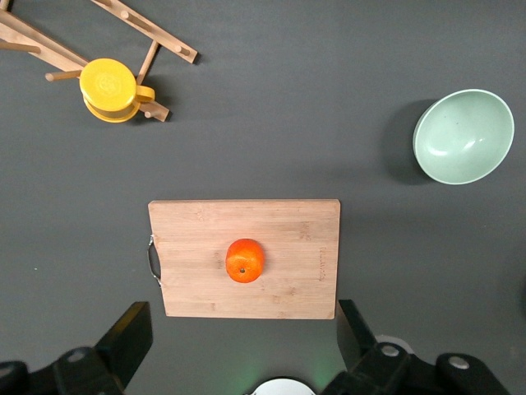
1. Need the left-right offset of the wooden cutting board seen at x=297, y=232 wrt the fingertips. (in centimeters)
right: 6.4cm
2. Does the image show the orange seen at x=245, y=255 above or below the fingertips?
above
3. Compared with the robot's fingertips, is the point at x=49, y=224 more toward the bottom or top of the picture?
top
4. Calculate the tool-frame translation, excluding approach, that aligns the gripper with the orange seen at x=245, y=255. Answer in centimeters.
left: 2.3cm, down: 5.7cm
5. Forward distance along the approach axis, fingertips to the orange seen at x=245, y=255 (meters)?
0.351m
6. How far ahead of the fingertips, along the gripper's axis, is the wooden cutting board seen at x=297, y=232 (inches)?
15.3in
